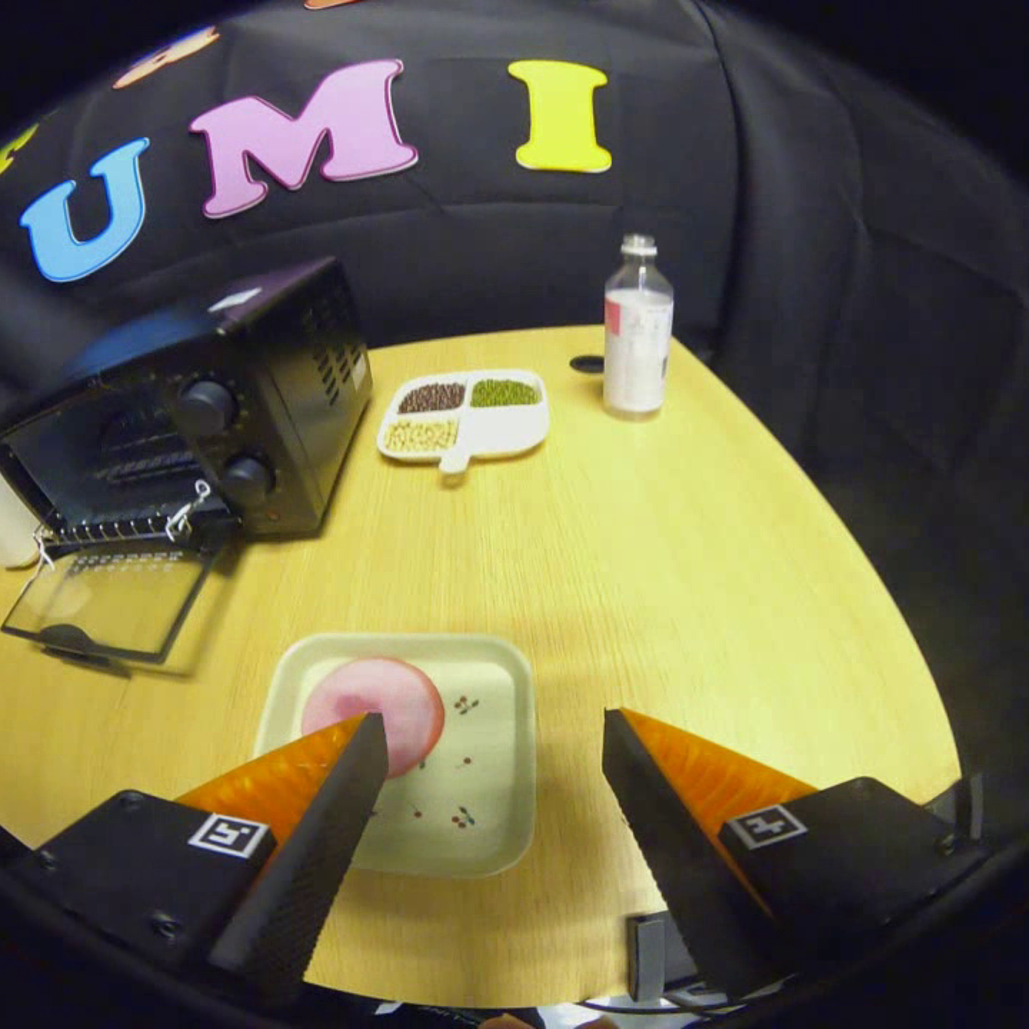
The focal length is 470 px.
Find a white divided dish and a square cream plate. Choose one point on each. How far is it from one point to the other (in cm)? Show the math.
White divided dish: pixel (532, 429), depth: about 39.4 cm
Square cream plate: pixel (496, 745), depth: about 21.6 cm
Difference in the image plane: about 22.9 cm
Depth difference = 39.4 - 21.6 = 17.8 cm
Distance = sqrt(difference in the image plane^2 + depth difference^2) = sqrt(22.9^2 + 17.8^2) = 29.0 cm
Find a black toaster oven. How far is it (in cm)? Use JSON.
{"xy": [203, 413], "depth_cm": 23.5}
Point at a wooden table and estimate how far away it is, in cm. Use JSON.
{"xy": [675, 572], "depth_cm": 28.0}
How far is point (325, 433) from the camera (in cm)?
34.5
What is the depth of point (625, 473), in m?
0.352
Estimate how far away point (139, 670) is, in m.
0.271
